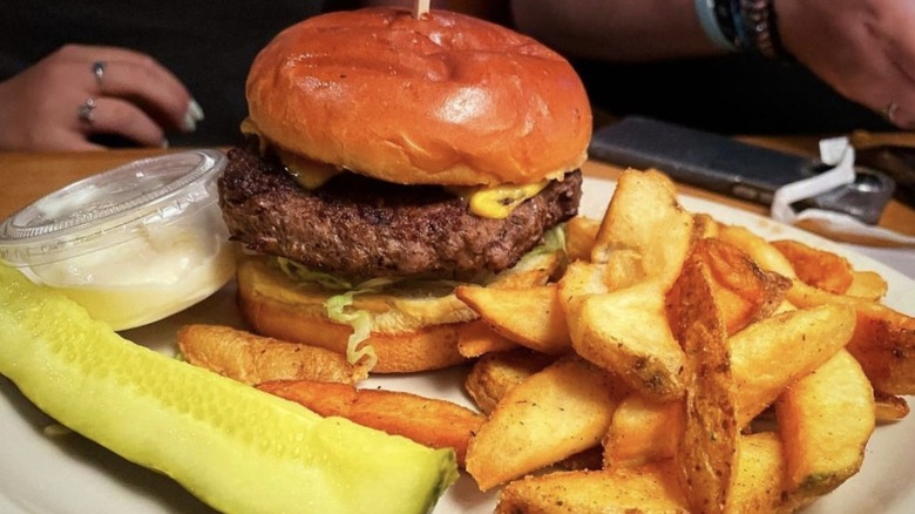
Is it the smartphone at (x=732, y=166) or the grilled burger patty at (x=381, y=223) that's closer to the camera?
Going with the grilled burger patty.
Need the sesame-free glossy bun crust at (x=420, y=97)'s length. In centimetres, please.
It's about 11.0 centimetres long.
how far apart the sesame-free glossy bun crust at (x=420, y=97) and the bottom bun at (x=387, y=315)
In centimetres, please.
It's about 7.4 centimetres.
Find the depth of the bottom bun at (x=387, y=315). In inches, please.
Looks like 16.0 inches.
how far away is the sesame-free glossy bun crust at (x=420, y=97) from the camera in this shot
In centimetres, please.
38.3 centimetres from the camera.
